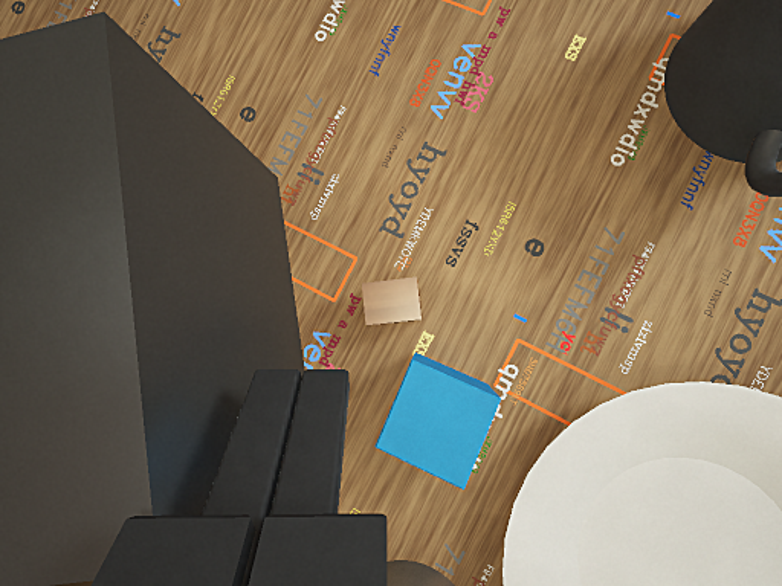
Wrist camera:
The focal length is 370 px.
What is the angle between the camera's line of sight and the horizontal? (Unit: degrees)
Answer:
About 82 deg
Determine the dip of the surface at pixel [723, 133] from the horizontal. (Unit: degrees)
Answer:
About 90 deg
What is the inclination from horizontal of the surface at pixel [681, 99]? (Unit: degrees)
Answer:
About 90 deg
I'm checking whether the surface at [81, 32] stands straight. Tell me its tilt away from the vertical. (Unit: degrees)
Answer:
About 90 deg
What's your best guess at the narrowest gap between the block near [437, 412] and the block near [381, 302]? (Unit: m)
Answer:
About 0.017 m
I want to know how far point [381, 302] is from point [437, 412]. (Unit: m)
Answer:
About 0.057 m
